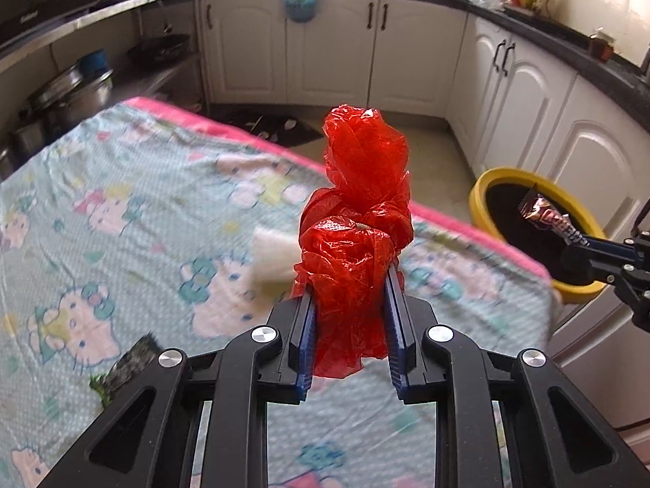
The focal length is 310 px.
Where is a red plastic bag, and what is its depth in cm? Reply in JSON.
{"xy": [354, 225], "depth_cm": 11.5}
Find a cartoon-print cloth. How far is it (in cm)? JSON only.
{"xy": [121, 234], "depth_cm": 26.4}
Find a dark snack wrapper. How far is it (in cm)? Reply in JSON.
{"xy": [535, 209], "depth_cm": 17.0}
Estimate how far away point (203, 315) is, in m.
0.219
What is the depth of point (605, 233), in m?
0.452
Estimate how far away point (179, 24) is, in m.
1.143
